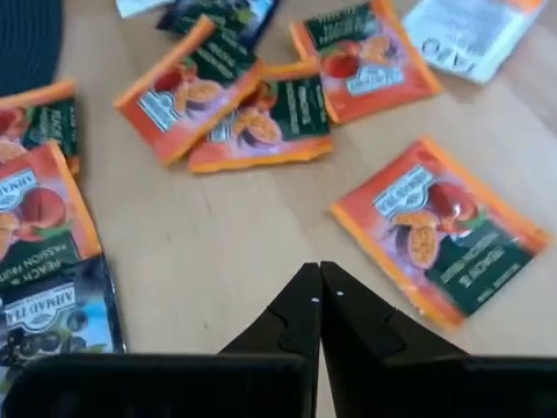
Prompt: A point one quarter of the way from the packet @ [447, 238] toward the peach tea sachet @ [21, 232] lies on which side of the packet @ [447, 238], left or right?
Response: left

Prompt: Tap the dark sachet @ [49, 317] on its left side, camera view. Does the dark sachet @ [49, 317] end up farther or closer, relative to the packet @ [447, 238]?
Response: closer

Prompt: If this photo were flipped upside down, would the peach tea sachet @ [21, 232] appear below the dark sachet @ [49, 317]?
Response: yes

